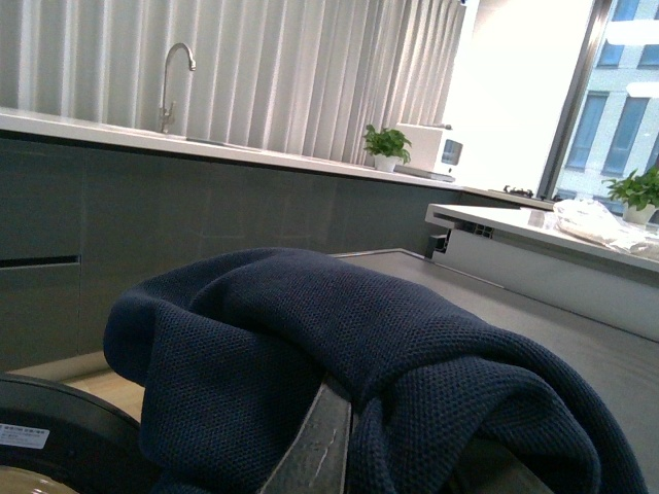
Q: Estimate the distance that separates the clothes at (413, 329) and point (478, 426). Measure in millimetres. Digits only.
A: 19
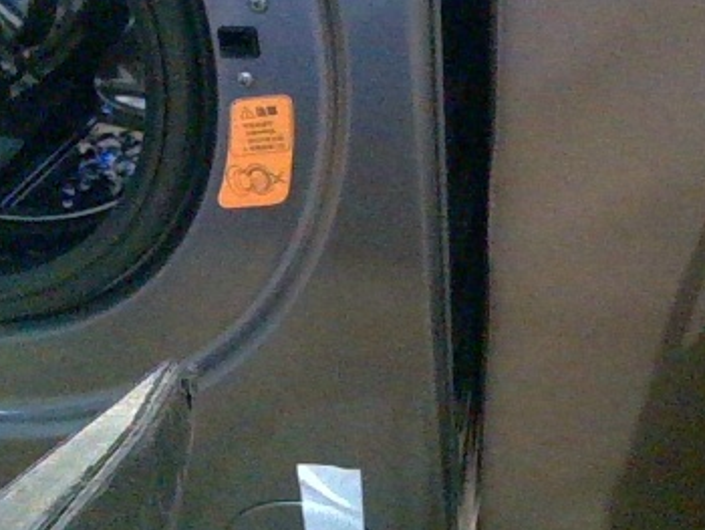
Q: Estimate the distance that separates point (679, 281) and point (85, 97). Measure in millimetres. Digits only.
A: 696
